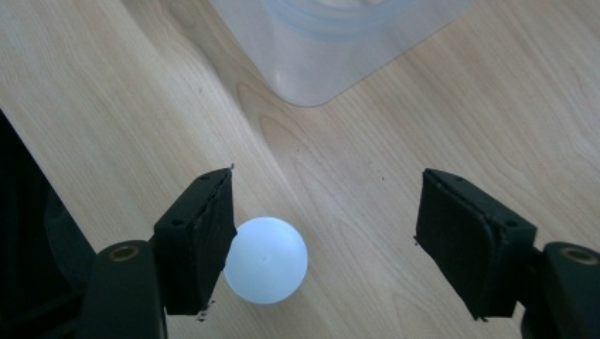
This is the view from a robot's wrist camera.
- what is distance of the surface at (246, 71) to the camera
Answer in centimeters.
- Around 21.6 cm.
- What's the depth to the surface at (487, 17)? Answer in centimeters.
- Approximately 24.4 cm.
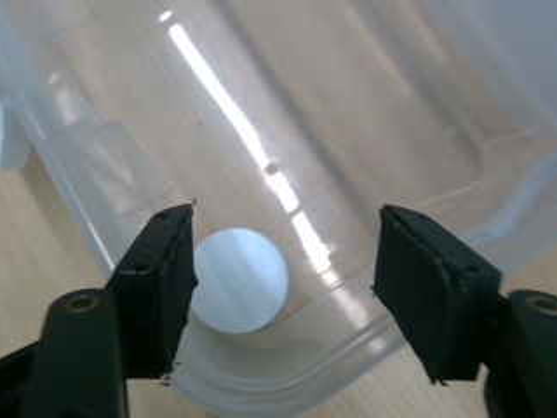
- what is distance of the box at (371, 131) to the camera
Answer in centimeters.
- Around 22.2 cm.
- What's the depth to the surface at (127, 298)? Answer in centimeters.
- Approximately 6.9 cm.
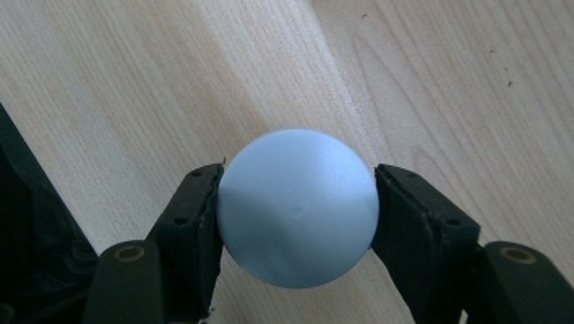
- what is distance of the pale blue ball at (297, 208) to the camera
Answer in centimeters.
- Around 8.3 cm.
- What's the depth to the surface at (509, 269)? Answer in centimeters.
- Approximately 6.3 cm.
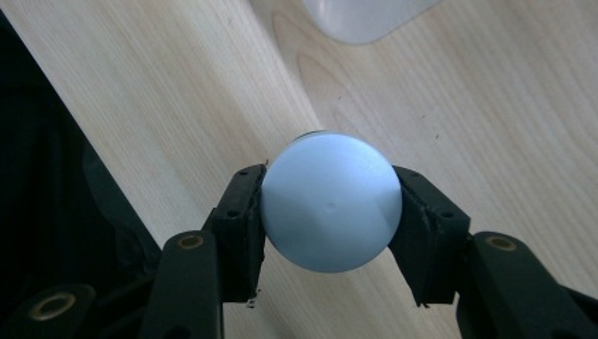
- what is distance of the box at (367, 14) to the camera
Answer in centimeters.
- Around 17.7 cm.
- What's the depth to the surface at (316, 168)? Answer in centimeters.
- Approximately 8.5 cm.
